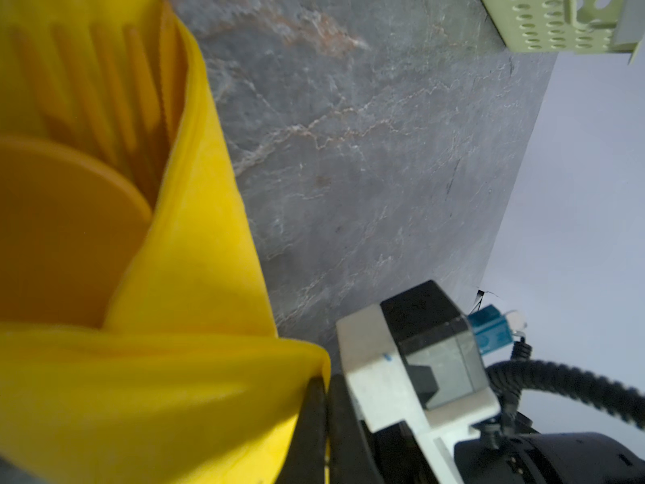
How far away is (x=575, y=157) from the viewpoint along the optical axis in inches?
18.66

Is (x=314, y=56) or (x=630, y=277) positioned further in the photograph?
(x=630, y=277)

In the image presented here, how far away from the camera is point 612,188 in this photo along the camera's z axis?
1.500 feet

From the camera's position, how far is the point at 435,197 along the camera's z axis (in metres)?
0.223

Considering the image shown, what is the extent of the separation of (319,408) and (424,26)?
6.60 inches

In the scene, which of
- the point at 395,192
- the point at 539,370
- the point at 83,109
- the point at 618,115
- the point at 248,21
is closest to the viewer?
the point at 83,109

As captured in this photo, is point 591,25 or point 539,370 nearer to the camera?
point 539,370

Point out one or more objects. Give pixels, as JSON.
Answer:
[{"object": "orange spoon", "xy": [25, 226]}]

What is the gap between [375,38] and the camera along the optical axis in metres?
0.115

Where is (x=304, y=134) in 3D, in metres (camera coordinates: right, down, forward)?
(-0.007, -0.038, 0.103)

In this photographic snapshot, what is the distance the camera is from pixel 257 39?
80 millimetres

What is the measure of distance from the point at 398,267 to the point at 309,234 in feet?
0.355

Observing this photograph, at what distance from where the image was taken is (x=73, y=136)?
5.6 centimetres

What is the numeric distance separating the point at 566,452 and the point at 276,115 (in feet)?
0.678

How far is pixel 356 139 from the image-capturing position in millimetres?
126

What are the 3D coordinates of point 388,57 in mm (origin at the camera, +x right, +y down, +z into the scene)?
(31, -80, 125)

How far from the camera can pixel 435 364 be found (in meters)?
0.091

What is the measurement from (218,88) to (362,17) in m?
0.069
